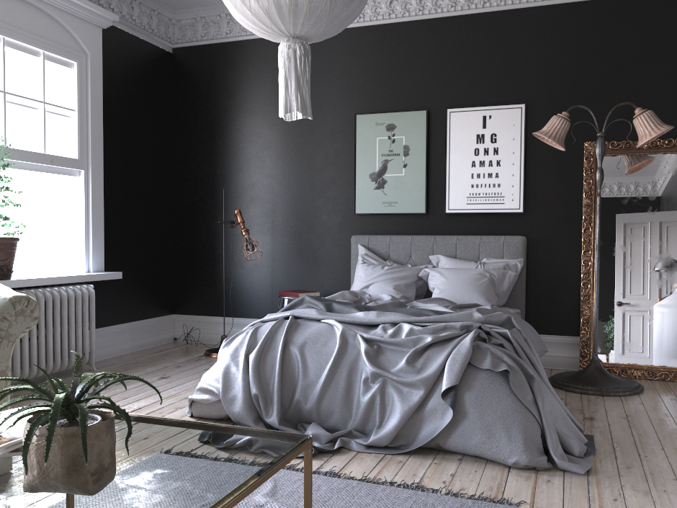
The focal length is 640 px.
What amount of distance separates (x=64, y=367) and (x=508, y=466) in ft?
12.9

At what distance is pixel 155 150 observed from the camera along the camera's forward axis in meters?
7.38

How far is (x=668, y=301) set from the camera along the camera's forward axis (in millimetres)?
5787

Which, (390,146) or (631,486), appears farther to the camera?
(390,146)

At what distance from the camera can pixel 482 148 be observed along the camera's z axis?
6.42m

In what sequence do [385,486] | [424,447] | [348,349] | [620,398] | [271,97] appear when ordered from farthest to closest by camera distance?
1. [271,97]
2. [620,398]
3. [348,349]
4. [424,447]
5. [385,486]

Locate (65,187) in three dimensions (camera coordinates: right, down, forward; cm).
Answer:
(-272, -66, 633)

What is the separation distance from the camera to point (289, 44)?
3119mm

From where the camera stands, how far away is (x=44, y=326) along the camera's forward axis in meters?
5.32

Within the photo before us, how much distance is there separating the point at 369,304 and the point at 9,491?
3.71m

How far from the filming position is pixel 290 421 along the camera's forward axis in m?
4.08

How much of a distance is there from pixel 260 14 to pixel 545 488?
8.91 ft

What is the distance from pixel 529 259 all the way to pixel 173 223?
415 centimetres

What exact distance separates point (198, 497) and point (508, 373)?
8.16 ft

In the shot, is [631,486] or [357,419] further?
[357,419]

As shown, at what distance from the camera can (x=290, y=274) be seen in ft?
23.7

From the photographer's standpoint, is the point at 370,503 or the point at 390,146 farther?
the point at 390,146

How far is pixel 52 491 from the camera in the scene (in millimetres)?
1688

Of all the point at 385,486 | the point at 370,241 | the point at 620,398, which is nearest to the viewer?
the point at 385,486

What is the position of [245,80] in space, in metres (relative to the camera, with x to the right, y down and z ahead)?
(-1.06, -1.99, 7.35)

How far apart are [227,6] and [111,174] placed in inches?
157

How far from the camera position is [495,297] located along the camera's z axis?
5.82m

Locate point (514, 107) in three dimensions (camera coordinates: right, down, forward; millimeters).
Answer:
(1724, -1431, 6309)
